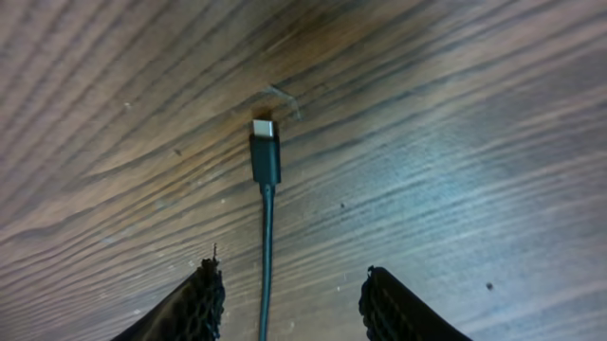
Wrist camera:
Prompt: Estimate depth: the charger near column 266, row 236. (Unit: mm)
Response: 148

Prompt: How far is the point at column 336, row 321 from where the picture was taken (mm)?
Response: 177

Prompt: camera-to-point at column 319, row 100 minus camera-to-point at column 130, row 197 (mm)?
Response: -32

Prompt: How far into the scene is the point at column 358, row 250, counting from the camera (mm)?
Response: 149

